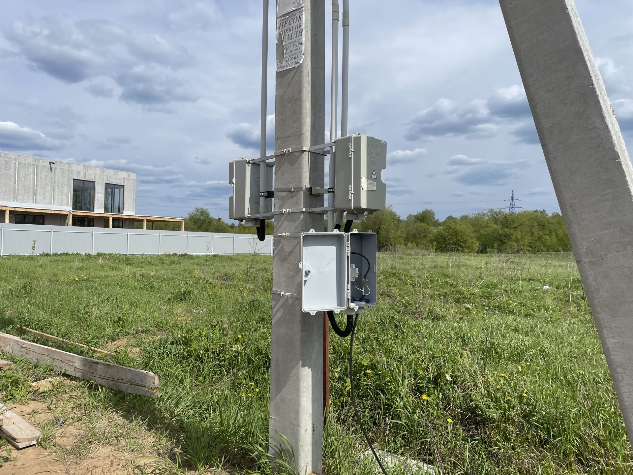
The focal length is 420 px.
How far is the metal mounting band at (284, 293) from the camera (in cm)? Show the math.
Opposite edges: (271, 291), (300, 297)
True size ≈ 18.2 cm
Apparent size = √((300 − 271)² + (297 − 291)²) = 30 px
Distance from the camera = focal length × true size ÷ apparent size = 420 × 18.2 ÷ 30 = 254.8 cm
